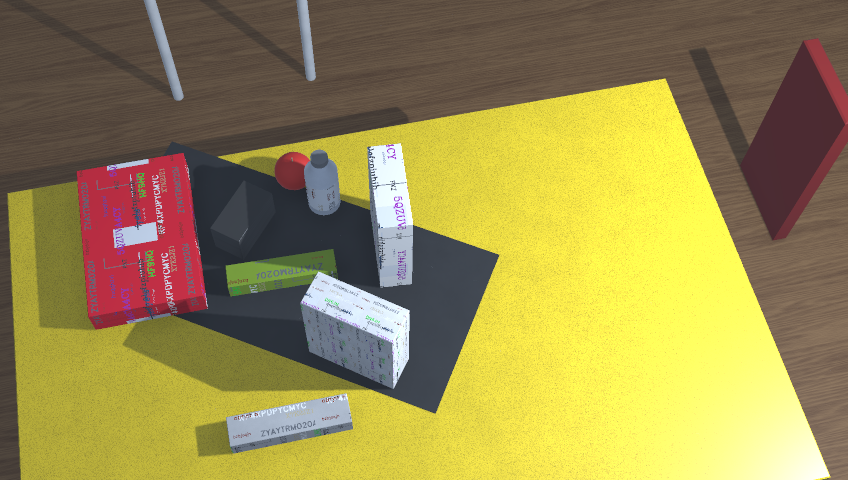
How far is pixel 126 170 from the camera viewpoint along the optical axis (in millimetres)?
1910

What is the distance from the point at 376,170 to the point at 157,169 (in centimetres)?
43.6

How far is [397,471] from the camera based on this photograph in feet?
5.610

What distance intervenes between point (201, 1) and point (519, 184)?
1639mm

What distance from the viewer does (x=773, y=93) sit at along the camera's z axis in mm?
3109

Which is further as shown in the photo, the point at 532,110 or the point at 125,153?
the point at 125,153

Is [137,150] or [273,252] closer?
[273,252]

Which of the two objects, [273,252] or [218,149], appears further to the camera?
[218,149]

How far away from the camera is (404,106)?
10.048 ft

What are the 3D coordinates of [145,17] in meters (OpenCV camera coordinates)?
(-0.829, -0.663, 3.203)

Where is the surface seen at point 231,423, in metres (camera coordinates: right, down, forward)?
(-0.305, 0.291, 1.705)

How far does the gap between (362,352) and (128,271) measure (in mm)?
436

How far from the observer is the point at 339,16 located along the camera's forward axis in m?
3.218

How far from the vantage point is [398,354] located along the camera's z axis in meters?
1.694

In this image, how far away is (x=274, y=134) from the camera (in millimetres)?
3008

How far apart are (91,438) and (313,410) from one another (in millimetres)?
361

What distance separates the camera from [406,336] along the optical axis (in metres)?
1.699
